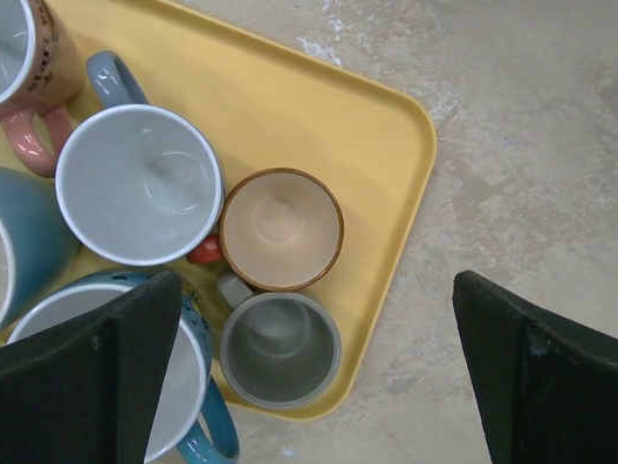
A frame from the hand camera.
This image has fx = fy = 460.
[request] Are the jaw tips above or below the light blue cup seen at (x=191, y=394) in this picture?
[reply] Above
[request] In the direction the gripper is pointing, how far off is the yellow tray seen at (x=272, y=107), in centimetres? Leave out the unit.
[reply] 15.4
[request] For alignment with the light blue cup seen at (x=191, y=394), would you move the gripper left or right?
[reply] left
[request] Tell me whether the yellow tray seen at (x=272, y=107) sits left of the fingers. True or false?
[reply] True
